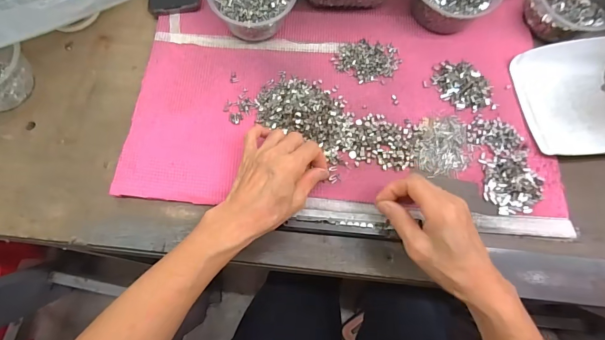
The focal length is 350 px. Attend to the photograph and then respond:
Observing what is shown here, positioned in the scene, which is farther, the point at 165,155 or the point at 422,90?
the point at 422,90

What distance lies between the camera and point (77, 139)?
0.429 meters

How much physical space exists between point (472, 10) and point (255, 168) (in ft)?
1.146

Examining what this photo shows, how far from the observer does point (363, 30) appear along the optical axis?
49.6cm

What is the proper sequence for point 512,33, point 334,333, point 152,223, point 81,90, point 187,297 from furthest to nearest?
point 334,333, point 512,33, point 81,90, point 152,223, point 187,297

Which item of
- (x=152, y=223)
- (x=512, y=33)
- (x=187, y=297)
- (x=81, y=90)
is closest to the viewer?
(x=187, y=297)

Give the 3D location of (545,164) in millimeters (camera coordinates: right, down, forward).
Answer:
(287, -7, 436)

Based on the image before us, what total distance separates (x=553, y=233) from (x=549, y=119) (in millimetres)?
144

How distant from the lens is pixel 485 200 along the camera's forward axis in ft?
1.377

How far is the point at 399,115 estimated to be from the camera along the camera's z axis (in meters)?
0.449

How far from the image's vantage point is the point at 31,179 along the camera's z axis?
1.343ft

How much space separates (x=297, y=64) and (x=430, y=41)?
0.618 feet

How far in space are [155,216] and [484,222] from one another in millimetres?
377

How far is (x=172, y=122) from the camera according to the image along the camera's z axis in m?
0.430

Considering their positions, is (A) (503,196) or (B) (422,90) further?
(B) (422,90)

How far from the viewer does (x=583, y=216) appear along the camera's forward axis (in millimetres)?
430

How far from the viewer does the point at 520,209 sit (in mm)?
414

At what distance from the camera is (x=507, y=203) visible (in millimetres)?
416

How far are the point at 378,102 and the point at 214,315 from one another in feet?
2.721

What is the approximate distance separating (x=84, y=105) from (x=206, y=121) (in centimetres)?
17.1

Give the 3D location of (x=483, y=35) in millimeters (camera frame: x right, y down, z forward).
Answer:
(247, -185, 491)

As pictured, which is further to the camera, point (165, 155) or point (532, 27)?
point (532, 27)

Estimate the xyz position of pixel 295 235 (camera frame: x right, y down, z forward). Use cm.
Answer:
(-1.0, 7.5, 40.8)
